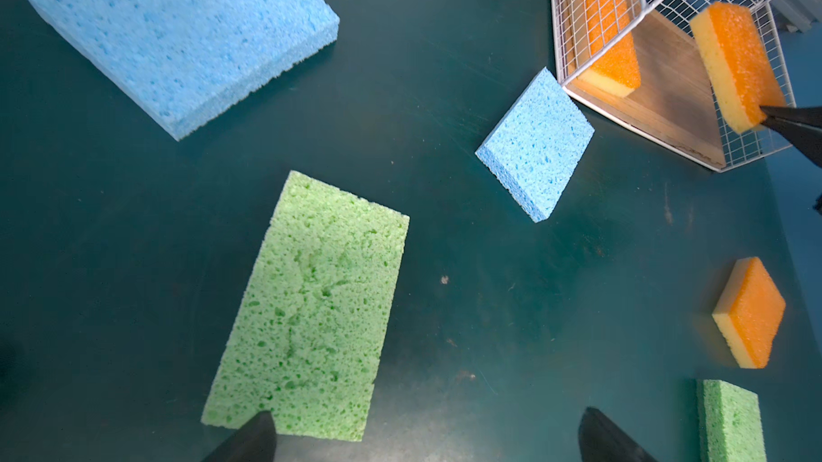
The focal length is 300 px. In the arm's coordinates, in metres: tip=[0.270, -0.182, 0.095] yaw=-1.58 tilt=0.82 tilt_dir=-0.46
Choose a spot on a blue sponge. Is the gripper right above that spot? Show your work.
Blue sponge: at (190, 24)
Going straight down, the gripper lands at: (370, 386)
Error right in the picture ≈ -0.098 m
Error up in the picture ≈ 0.165 m
Picture right, in the arm's axes = (cos(yaw), sin(yaw)) = (cos(-1.58), sin(-1.58)) = (-0.009, -1.000)
Picture up, in the arm's axes = (-sin(yaw), cos(yaw)) = (1.000, -0.009)
Move = error right × picture right + error up × picture up = -0.098 × (-0.009, -1.000) + 0.165 × (1.000, -0.009) = (0.166, 0.097) m
Goal = tip + move = (0.270, -0.182) + (0.166, 0.097) = (0.436, -0.085) m
Distance to move = √(0.166² + 0.097²) = 0.192 m
Lined up (within 0.02 m)? 0.192 ≥ 0.02, so no
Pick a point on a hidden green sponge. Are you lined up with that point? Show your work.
Hidden green sponge: at (299, 366)
Going straight down, the gripper lands at: (370, 386)
Error right in the picture ≈ -0.034 m
Error up in the picture ≈ 0.011 m
Picture right, in the arm's axes = (cos(yaw), sin(yaw)) = (cos(-1.58), sin(-1.58)) = (-0.009, -1.000)
Picture up, in the arm's axes = (-sin(yaw), cos(yaw)) = (1.000, -0.009)
Move = error right × picture right + error up × picture up = -0.034 × (-0.009, -1.000) + 0.011 × (1.000, -0.009) = (0.011, 0.034) m
Goal = tip + move = (0.270, -0.182) + (0.011, 0.034) = (0.281, -0.148) m
Distance to move = √(0.011² + 0.034²) = 0.036 m
Lined up (within 0.02 m)? 0.036 ≥ 0.02, so no
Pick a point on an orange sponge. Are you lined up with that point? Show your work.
Orange sponge: at (749, 310)
Going straight down, the gripper lands at: (370, 386)
Error right in the picture ≈ 0.431 m
Error up in the picture ≈ 0.042 m
Picture right, in the arm's axes = (cos(yaw), sin(yaw)) = (cos(-1.58), sin(-1.58)) = (-0.009, -1.000)
Picture up, in the arm's axes = (-sin(yaw), cos(yaw)) = (1.000, -0.009)
Move = error right × picture right + error up × picture up = 0.431 × (-0.009, -1.000) + 0.042 × (1.000, -0.009) = (0.038, -0.431) m
Goal = tip + move = (0.270, -0.182) + (0.038, -0.431) = (0.308, -0.613) m
Distance to move = √(0.038² + (-0.431)²) = 0.433 m
Lined up (within 0.02 m)? 0.433 ≥ 0.02, so no
